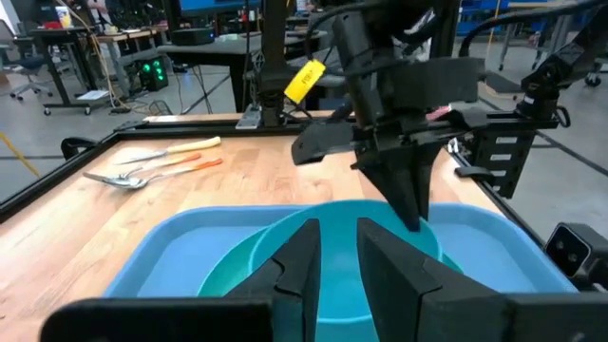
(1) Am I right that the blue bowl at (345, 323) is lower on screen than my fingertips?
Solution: Yes.
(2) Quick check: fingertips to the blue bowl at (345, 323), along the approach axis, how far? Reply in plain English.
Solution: I'd say 0.045 m.
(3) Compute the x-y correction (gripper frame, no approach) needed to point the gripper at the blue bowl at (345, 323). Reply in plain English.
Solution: It's 0.013 m right and 0.091 m down.
